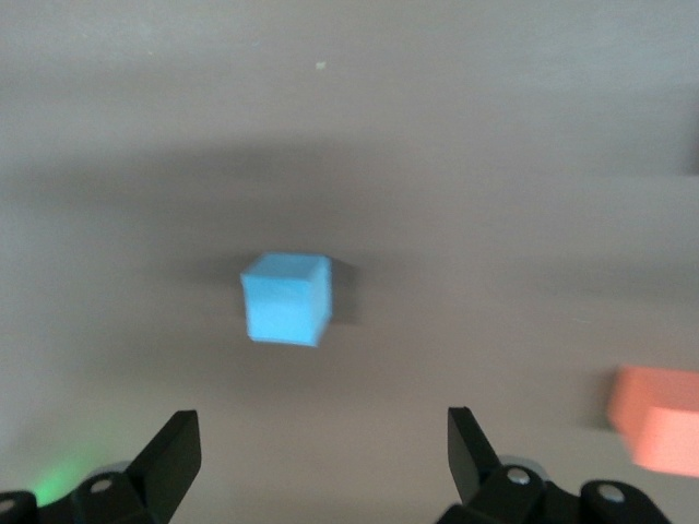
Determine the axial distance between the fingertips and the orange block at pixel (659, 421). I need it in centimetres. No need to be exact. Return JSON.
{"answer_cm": 16}
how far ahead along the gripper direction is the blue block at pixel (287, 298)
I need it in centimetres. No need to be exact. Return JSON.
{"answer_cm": 16}
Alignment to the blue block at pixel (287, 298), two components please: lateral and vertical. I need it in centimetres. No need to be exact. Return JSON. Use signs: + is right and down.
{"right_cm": -4, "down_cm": -1}
